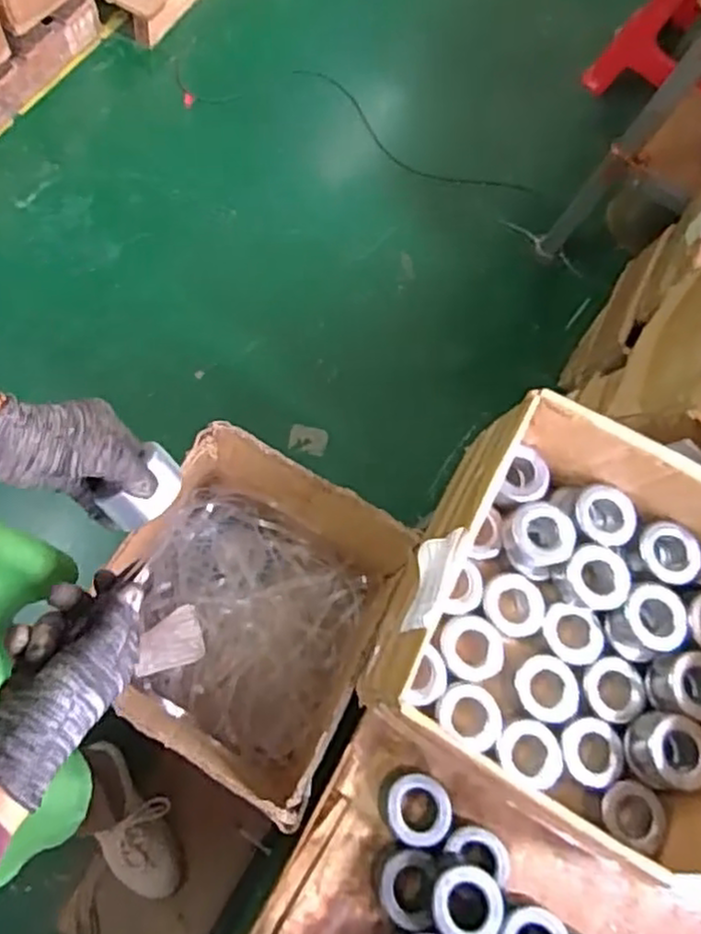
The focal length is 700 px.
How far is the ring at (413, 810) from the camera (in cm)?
66.7
